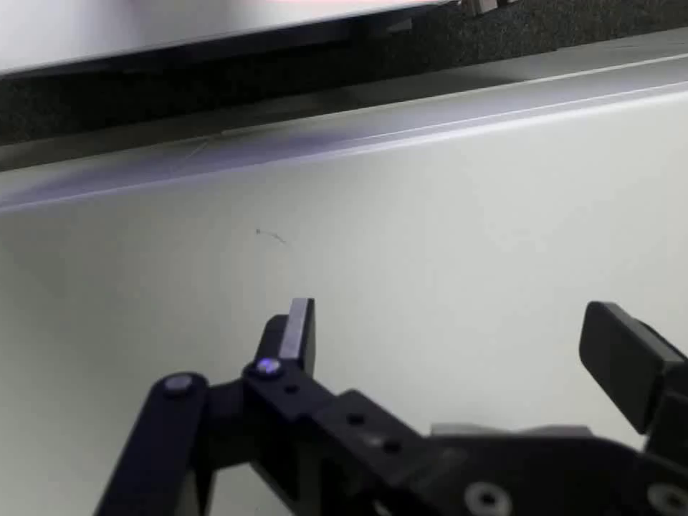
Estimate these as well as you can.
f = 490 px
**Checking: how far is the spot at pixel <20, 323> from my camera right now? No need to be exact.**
32 centimetres

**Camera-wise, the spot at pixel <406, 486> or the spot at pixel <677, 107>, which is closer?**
The spot at pixel <406, 486>

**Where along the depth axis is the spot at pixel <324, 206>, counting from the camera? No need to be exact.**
30 centimetres

